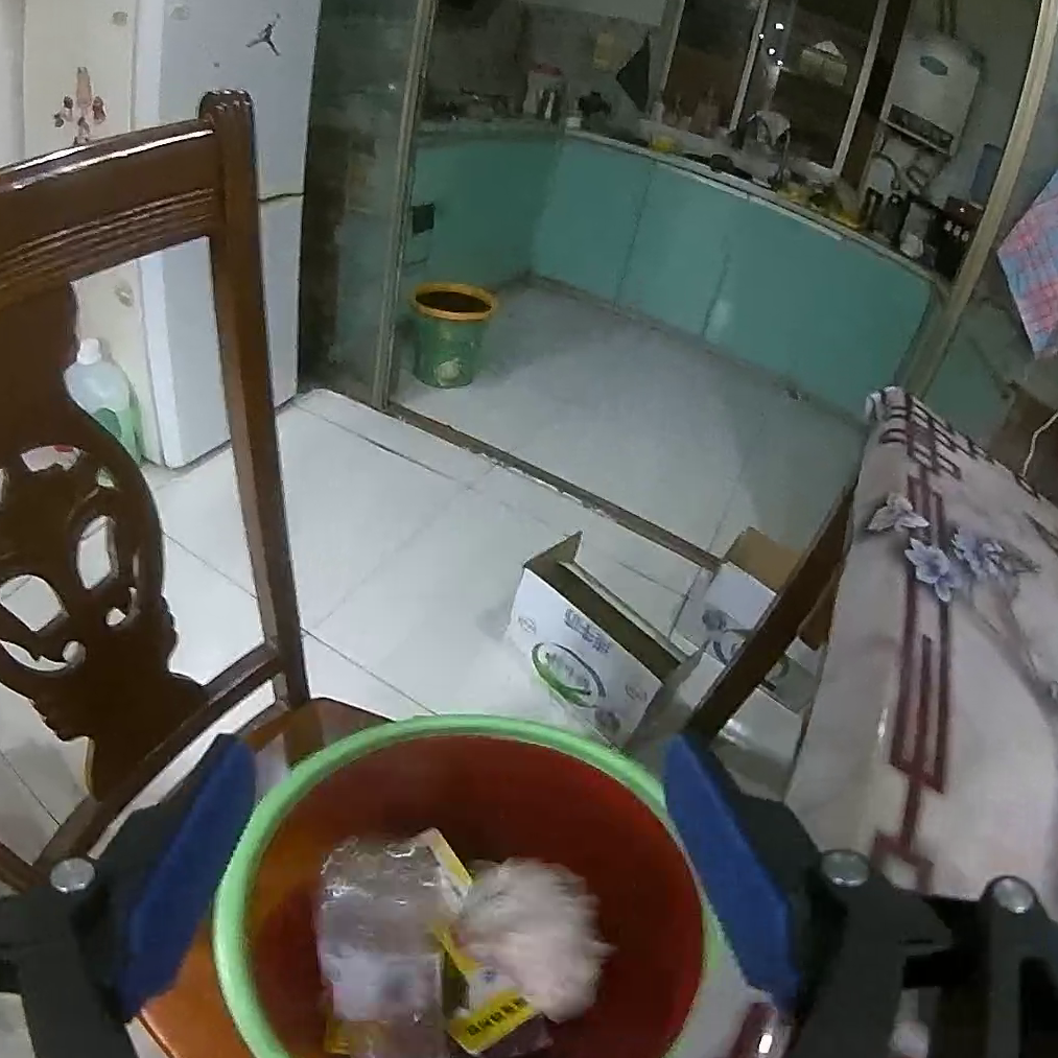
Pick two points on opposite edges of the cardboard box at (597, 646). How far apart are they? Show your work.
True size ≈ 32.7 cm
Edges: (523, 569), (654, 705)
Apparent size = √((654 − 523)² + (705 − 569)²) = 189 px
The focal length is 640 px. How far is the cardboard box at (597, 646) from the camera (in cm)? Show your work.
Depth = focal length × true size ÷ apparent size = 640 × 32.7 ÷ 189 = 110.7 cm
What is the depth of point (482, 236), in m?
2.190
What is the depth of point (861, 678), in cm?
31.9
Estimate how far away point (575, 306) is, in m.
2.595
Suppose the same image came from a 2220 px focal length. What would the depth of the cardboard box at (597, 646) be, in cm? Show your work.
Depth = focal length × true size ÷ apparent size = 2220 × 32.7 ÷ 189 = 384.1 cm
